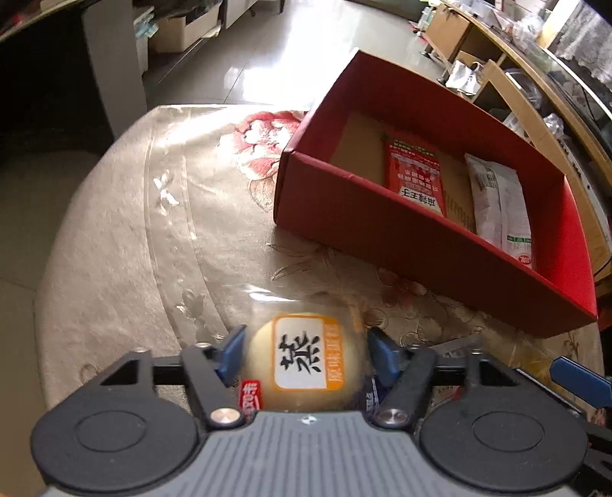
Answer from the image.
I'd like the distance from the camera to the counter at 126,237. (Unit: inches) 6.6 inches
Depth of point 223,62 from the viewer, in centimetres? 72.2 centimetres
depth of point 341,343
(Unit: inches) 4.8 inches
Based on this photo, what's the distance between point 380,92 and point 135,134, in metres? 0.235 metres
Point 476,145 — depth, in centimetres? 24.6 centimetres
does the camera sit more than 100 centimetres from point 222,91 no
